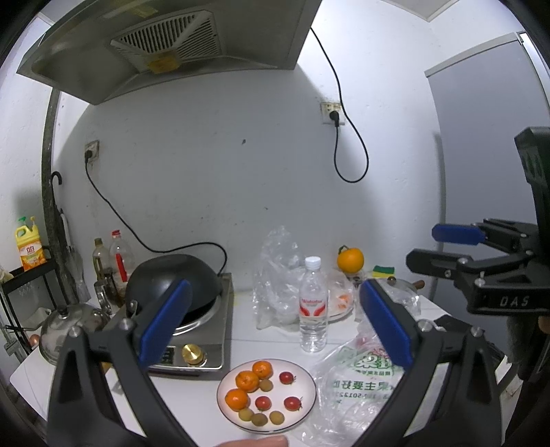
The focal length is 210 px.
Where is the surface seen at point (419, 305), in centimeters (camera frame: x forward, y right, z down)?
(36.0, 32.5, 18.6)

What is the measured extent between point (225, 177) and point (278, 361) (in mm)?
574

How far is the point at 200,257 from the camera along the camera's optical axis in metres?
0.726

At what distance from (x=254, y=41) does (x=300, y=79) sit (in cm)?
24.4

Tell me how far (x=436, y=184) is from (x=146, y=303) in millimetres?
1208

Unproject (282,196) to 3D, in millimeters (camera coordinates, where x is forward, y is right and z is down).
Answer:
(721, 31, -87)

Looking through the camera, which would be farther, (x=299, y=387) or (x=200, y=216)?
(x=200, y=216)

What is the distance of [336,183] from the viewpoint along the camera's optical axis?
2.396ft

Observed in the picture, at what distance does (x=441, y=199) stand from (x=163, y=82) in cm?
134.6

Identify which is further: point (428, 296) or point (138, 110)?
point (428, 296)

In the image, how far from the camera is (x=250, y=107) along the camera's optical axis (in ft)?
2.172

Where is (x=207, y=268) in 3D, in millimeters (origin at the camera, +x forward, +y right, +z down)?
(591, -194, 136)

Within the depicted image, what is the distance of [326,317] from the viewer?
1.326 ft

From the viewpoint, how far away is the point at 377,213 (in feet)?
2.506

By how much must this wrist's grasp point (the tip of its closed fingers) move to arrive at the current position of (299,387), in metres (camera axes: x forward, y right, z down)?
(0.176, 0.049, 0.277)

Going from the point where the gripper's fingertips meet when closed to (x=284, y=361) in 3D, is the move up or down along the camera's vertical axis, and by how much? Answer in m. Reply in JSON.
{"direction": "down", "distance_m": 0.247}

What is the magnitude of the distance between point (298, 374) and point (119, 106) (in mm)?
1070

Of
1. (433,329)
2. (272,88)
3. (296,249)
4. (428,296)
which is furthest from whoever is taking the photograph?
(428,296)

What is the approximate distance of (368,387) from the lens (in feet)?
0.914

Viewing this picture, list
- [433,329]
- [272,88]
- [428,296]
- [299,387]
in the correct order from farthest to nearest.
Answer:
[428,296]
[272,88]
[299,387]
[433,329]

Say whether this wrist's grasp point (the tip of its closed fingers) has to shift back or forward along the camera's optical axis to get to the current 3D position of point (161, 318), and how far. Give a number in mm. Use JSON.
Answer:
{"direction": "back", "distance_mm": 54}

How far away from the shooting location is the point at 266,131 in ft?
2.235

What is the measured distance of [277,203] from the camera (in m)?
0.723

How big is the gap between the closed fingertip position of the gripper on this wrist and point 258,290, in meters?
0.418

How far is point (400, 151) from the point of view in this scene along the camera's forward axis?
0.735 meters

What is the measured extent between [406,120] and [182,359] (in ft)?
3.681

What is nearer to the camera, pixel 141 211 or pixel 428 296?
pixel 141 211
